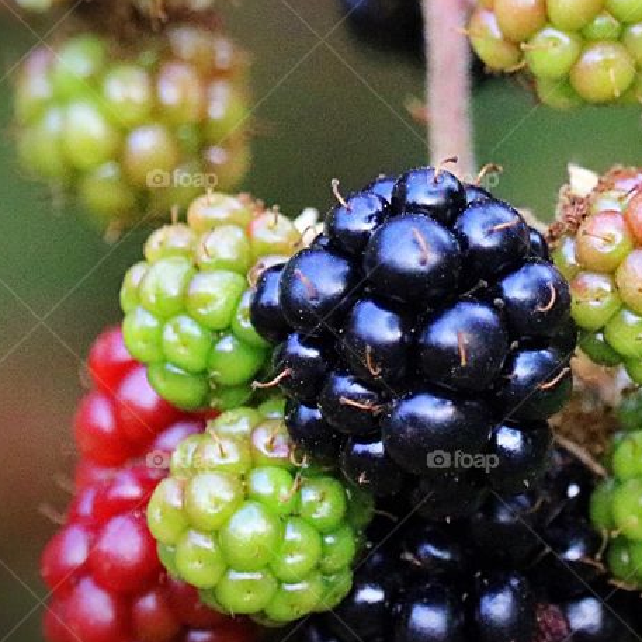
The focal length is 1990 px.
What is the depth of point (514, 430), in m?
0.11
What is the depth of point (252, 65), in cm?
13.1
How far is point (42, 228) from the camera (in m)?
0.13
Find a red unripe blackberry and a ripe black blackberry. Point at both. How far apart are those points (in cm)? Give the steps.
Red unripe blackberry: at (134, 600), depth ≈ 12.1 cm
Ripe black blackberry: at (423, 343), depth ≈ 10.6 cm
Offset in the image plane ≈ 2.5 cm
Depth offset = 12.1 - 10.6 = 1.5 cm
Straight-line distance = √(offset in the image plane² + depth offset²) = √(2.5² + 1.5²) = 2.9 cm
